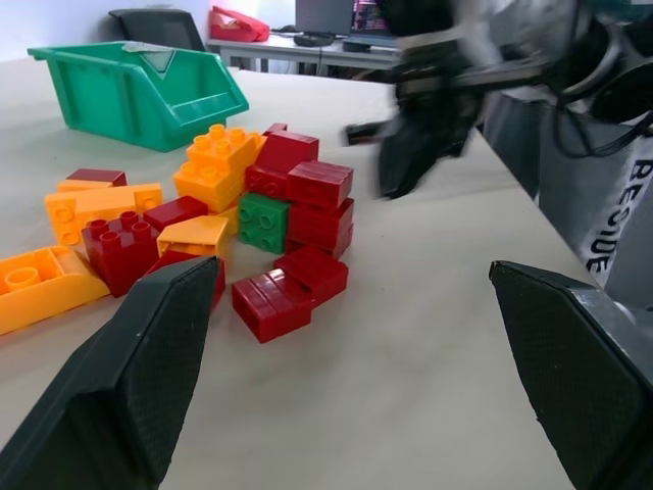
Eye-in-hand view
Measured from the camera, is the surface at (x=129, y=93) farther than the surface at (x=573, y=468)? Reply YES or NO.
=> YES
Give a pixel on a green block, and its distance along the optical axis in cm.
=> (x=263, y=221), 23 cm
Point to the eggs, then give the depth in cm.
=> I don't see the eggs anywhere in the frame.
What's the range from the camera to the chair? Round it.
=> The z-distance from the camera to the chair is 100 cm.
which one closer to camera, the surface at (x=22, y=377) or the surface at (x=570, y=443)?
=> Of the surface at (x=22, y=377) and the surface at (x=570, y=443), the camera is closer to the surface at (x=570, y=443).
